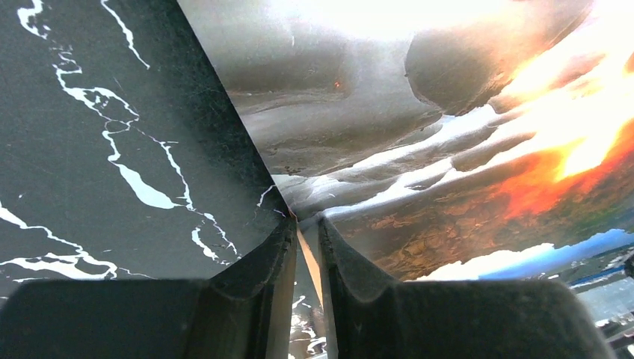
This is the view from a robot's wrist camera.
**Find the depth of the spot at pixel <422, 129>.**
12.0 cm

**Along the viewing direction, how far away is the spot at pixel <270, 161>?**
11.4 cm

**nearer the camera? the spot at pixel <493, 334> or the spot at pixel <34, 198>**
the spot at pixel <493, 334>

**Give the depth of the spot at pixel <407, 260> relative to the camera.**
20.2 cm

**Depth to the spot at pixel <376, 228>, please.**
16.5 cm

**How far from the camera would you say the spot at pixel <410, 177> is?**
14.0 cm

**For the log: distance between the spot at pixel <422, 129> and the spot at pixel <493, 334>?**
9.9 cm

